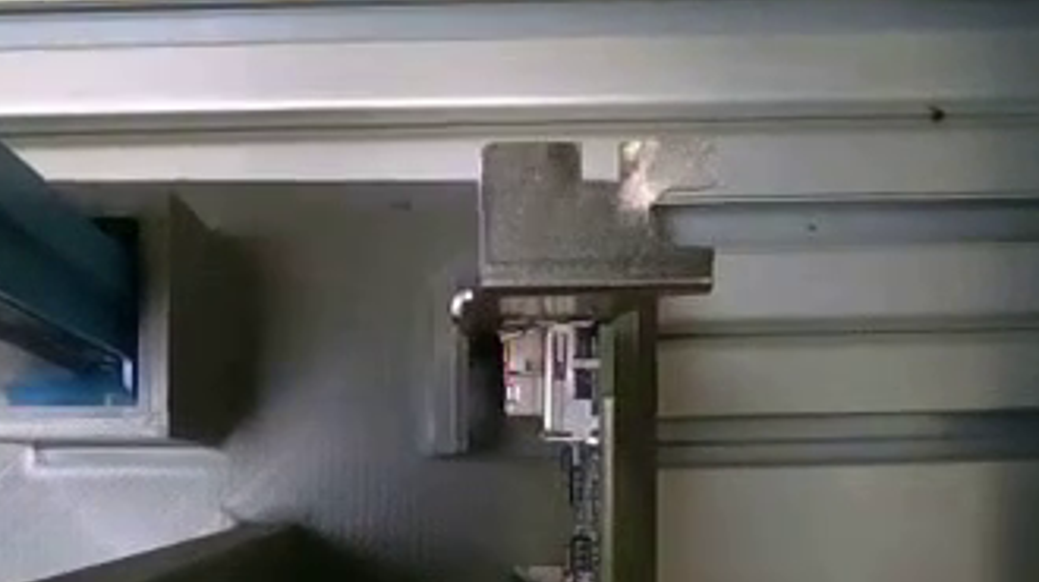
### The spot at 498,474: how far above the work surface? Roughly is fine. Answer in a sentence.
Its height is 0 centimetres.

